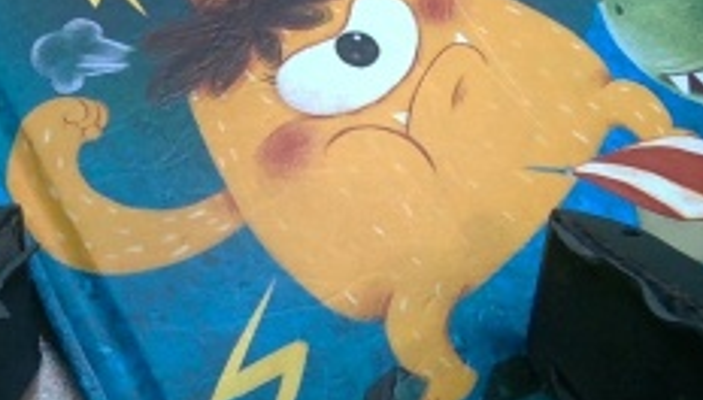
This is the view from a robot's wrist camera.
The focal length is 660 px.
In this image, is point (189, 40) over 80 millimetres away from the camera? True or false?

True.

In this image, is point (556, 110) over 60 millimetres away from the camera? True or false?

True.

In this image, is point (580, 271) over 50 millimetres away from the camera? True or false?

True.

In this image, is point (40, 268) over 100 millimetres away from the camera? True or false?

False.

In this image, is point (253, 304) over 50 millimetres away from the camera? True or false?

True.

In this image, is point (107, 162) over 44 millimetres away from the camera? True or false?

True.

